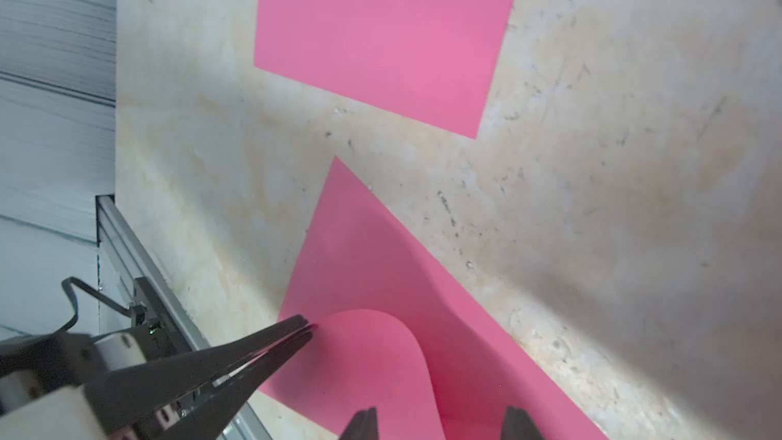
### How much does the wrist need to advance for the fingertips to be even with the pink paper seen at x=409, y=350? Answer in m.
Around 0.052 m.

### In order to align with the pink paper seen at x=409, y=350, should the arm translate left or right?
Left.

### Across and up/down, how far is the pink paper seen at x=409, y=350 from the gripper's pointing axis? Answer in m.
Left: 0.016 m / down: 0.031 m.

